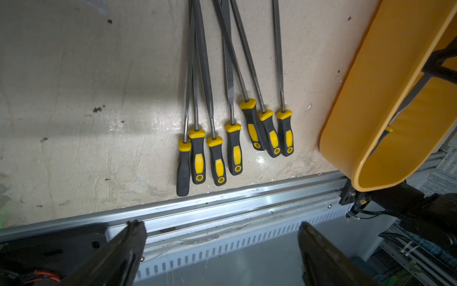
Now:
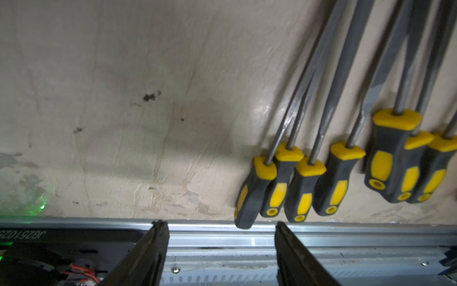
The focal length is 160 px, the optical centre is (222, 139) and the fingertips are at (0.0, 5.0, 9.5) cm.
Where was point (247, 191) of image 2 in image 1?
[178, 164]
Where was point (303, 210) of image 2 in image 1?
[221, 173]
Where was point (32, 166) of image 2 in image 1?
[1, 176]
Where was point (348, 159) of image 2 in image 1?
[232, 131]
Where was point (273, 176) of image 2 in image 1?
[189, 149]
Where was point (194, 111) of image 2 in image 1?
[129, 115]
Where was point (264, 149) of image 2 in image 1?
[183, 135]
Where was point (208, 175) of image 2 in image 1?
[149, 160]
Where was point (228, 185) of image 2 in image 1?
[167, 166]
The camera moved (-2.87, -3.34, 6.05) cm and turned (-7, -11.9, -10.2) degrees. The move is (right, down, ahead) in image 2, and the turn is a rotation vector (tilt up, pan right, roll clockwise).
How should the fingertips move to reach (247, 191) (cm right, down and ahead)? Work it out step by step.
Match in image 1: (178, 164)
Lens distortion: small
Without the rotation = (178, 164) rotated by (7, 11.9, 10.2) degrees = (211, 139)
Shift in y = 139 − 191 = -52 px
Pixels from centre = 139 − 139 = 0 px
Depth = (focal length × move down − pixels from centre × move ahead) ÷ shift = (160 × (-3.34) − 0 × 6.05) ÷ (-52) = (-534.4 − 0) ÷ (-52) = -534.4 ÷ (-52) = 10.3 cm
Right of the camera ≈ 1.7 cm
Down from the camera ≈ 3.1 cm
Offset = (right, down, depth) − fingertips = (1.7, 3.1, 10.3) − (0.0, 5.0, 9.5) = (1.7, -1.9, 0.8) cm
If I closed now, would that point be between the fingertips? no
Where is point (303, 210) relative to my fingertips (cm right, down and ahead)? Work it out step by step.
Match in image 1: (221, 173)
Lens distortion: small
Without the rotation = (221, 173) rotated by (7, 11.9, 10.2) degrees = (250, 156)
Shift in y = 156 − 210 = -54 px
Pixels from centre = 156 − 139 = 17 px
Depth = (focal length × move down − pixels from centre × move ahead) ÷ shift = (160 × (-3.34) − 17 × 6.05) ÷ (-54) = (-534.4 − 102.85) ÷ (-54) = -637.25 ÷ (-54) = 11.8 cm
Right of the camera ≈ 6.0 cm
Down from the camera ≈ 5.0 cm
Offset = (right, down, depth) − fingertips = (6.0, 5.0, 11.8) − (0.0, 5.0, 9.5) = (6.0, 0.0, 2.3) cm
If I closed now, would that point be between the fingertips? no
